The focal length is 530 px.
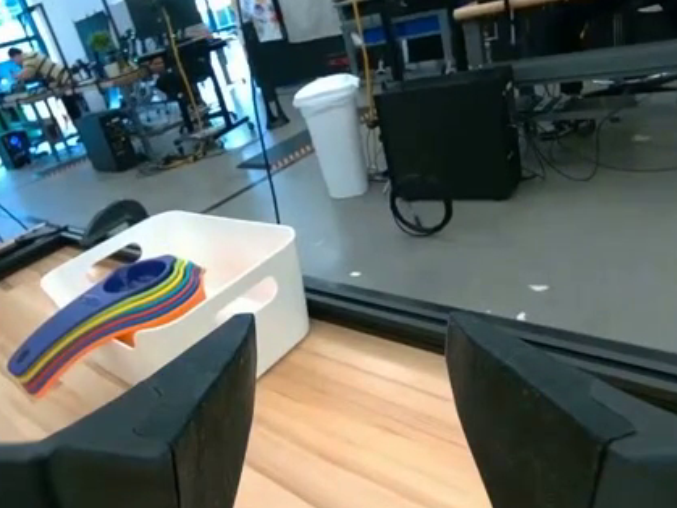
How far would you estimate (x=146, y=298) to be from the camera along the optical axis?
36.6 centimetres

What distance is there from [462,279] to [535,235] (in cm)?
41.5

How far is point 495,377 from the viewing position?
0.086 m

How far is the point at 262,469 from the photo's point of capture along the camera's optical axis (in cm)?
30.8

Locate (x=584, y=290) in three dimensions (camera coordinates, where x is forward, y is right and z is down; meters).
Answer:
(1.824, 0.833, 0.123)

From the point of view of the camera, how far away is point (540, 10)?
7.607 feet

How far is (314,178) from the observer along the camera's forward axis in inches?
133.06

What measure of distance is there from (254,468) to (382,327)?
0.141m

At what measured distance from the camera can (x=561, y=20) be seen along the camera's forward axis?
2.344 m

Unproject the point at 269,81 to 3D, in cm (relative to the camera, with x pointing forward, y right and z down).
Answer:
(487.0, -66.7, -163.6)

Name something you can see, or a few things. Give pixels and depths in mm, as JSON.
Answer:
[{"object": "measuring cups", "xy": [126, 308], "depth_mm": 359}]

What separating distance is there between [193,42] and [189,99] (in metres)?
0.517

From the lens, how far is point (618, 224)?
2.161 metres

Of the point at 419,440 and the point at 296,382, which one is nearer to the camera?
the point at 419,440

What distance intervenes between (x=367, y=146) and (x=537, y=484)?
3.070 metres

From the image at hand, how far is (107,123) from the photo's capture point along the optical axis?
4.440 m

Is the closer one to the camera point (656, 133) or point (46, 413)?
point (46, 413)

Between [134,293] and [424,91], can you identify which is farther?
[424,91]
